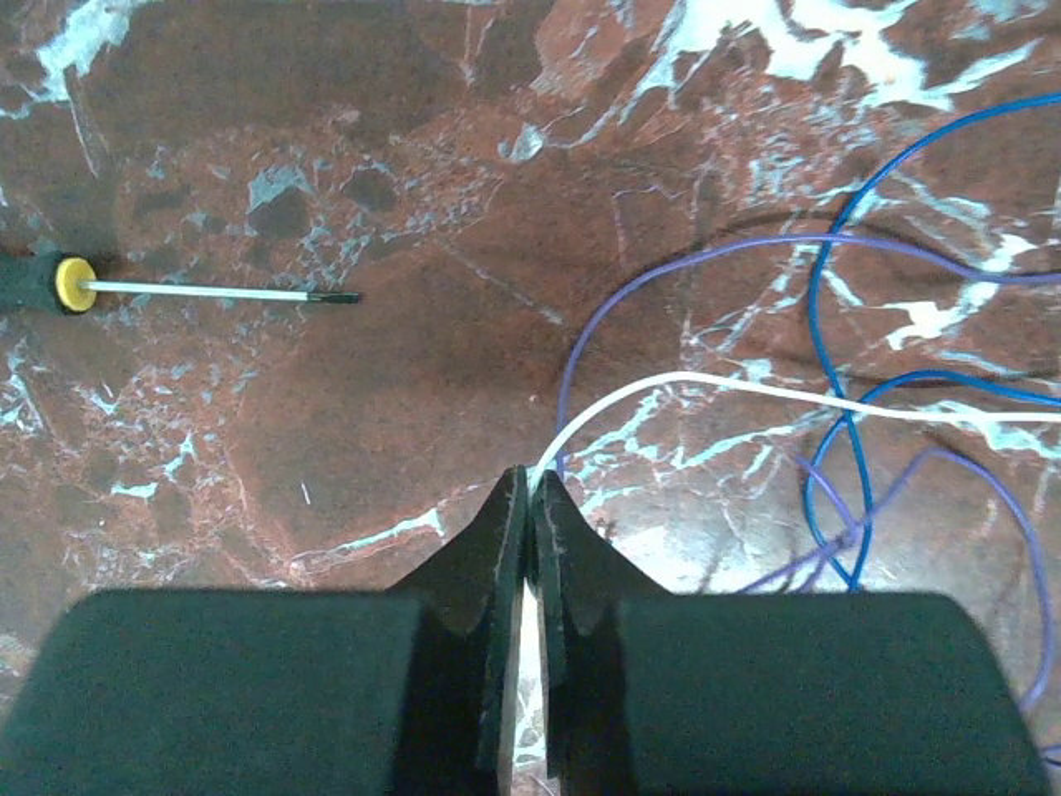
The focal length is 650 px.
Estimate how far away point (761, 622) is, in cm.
3.5
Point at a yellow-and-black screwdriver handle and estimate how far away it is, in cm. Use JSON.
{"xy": [42, 281], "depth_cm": 16.9}
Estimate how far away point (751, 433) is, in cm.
18.4
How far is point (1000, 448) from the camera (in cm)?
18.0
